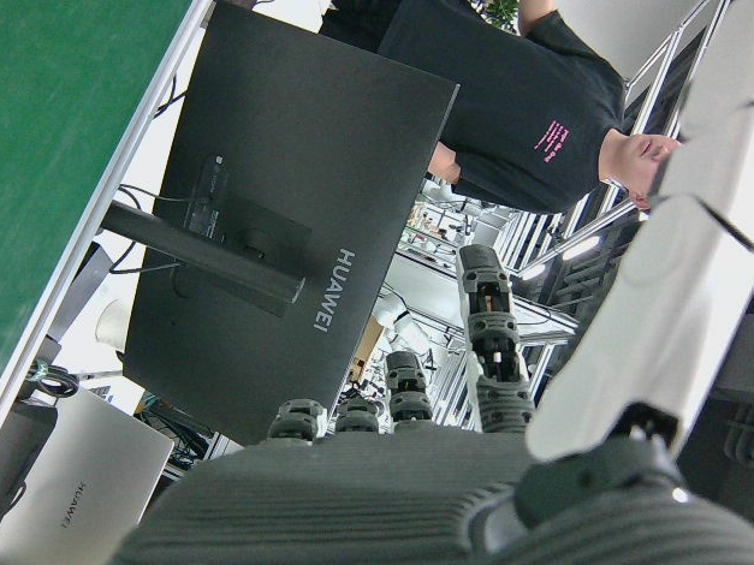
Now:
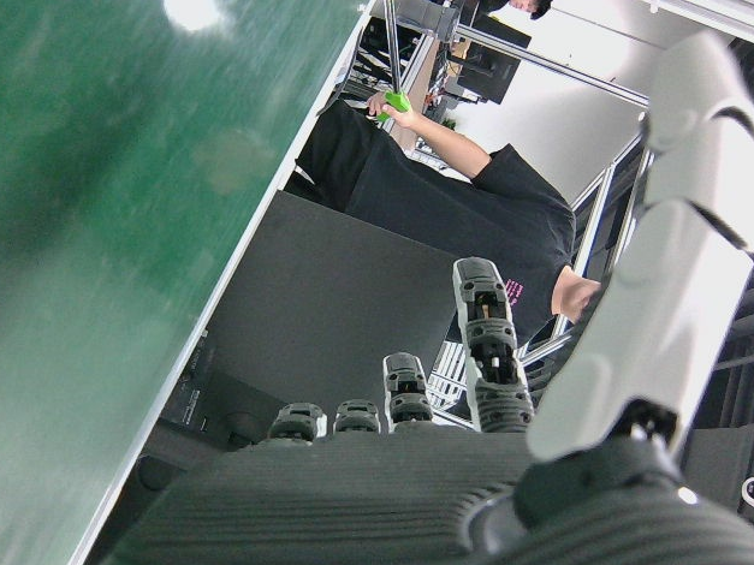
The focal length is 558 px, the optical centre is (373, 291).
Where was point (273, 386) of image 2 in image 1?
[280, 205]
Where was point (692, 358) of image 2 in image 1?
on the gripper
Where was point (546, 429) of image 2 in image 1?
on the gripper
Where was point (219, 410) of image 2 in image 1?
[236, 228]
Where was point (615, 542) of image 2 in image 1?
on the gripper
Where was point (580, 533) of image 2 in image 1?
on the gripper
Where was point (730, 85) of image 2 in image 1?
out of view
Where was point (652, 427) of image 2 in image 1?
on the gripper
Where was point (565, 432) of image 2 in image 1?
on the gripper
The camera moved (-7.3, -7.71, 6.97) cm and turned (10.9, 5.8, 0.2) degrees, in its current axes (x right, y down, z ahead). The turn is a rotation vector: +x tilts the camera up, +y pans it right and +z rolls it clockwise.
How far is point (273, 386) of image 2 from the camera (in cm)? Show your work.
In image 1: (280, 205)
Lens distortion: small
With the camera's turn undone = (280, 205) rotated by (-10.9, -5.8, -0.2) degrees = (222, 312)
Disparity in y = 312 − 386 = -74 px
Pixels from centre = 312 − 291 = 21 px
Depth = (focal length × move down − pixels from centre × move ahead) ÷ disparity = (558 × (-7.71) − 21 × 6.97) ÷ (-74) = (-4302.18 − 146.37) ÷ (-74) = -4448.55 ÷ (-74) = 60.1 cm
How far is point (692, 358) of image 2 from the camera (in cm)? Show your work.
In image 1: it moves with the camera, so can't triangulate
Depth by eye ≈ 7.1 cm
